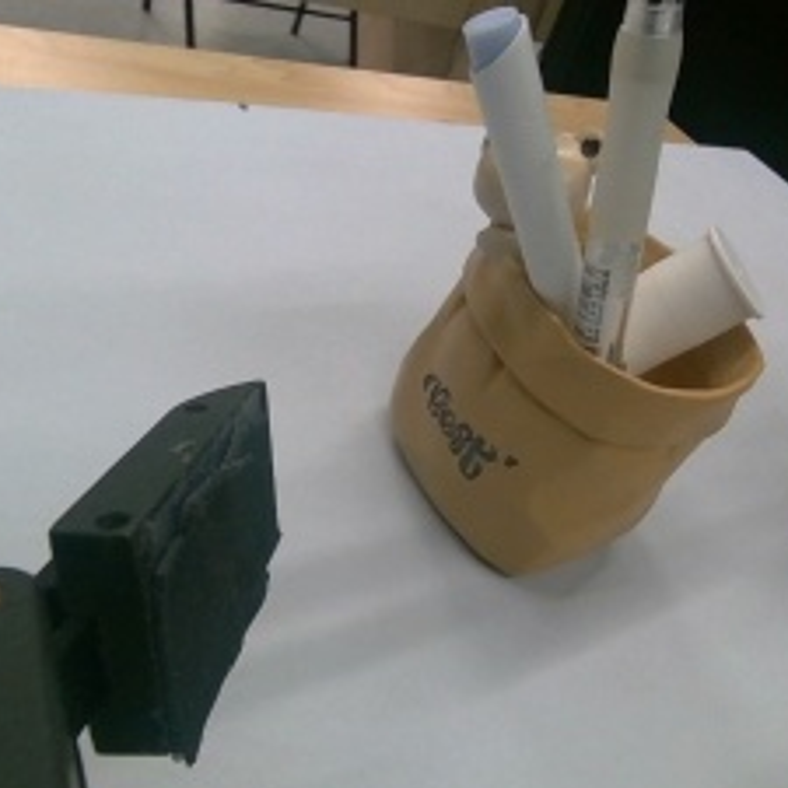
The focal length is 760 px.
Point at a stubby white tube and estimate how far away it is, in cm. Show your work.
Location: (537, 166)
Opposite edges: (497, 170), (555, 156)
Size in pixels = √((555 - 497)² + (170 - 156)²) = 60 px
True size ≈ 1.2 cm
Depth = focal length × true size / size in pixels = 760 × 1.2 / 60 = 15.2 cm
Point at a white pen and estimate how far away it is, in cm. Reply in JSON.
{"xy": [649, 36], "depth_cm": 12.8}
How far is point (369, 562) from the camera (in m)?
0.203
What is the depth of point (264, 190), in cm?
31.1
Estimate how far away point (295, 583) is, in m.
0.191
